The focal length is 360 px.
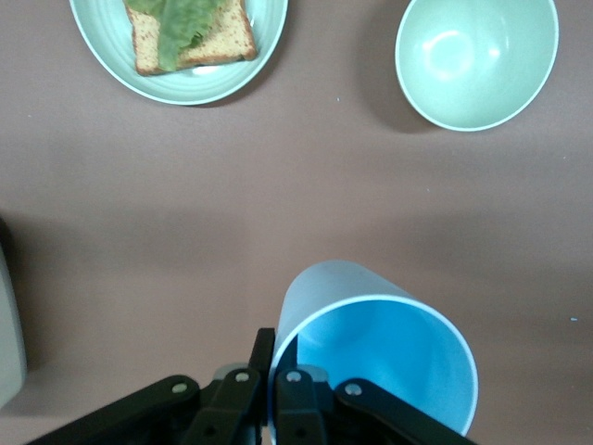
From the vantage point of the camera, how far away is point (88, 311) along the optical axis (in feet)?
1.42

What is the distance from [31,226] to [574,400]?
2.268 feet

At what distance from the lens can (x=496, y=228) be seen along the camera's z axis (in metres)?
0.40

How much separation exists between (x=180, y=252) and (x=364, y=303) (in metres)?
0.26

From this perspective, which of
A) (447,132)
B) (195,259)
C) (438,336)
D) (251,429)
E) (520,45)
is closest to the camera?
(251,429)

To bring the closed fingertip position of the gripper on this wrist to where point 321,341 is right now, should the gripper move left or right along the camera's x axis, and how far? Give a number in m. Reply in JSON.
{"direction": "right", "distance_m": 0.024}

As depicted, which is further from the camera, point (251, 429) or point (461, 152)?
point (461, 152)

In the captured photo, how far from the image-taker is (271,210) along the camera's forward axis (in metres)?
0.40

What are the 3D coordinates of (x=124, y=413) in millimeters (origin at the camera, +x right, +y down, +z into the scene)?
(-48, 51, 97)

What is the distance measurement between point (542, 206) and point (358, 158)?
20.9cm

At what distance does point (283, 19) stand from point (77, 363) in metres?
0.47

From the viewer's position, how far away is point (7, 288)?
1.325ft

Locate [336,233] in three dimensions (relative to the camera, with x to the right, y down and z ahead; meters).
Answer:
(0.041, 0.007, 0.400)

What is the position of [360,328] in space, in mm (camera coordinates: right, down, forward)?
(37, 62, 217)

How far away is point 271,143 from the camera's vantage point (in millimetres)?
376

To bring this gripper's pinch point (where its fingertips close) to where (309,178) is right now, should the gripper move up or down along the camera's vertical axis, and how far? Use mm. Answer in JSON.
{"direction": "up", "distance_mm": 114}

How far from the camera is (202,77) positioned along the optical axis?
0.36 m

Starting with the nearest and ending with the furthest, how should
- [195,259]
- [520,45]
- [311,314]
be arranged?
[311,314] < [520,45] < [195,259]

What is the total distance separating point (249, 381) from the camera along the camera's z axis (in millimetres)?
115

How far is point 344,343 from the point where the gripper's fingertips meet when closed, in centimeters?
6.5

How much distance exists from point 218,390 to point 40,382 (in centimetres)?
49.5

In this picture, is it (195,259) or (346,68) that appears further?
(195,259)

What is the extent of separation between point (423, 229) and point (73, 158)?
0.39 meters

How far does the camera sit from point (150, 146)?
0.38m

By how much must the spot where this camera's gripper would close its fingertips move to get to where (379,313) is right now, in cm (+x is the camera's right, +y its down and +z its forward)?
(5.7, -1.1, 4.6)

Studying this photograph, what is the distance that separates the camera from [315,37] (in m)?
0.35

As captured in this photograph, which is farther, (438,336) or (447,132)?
(447,132)
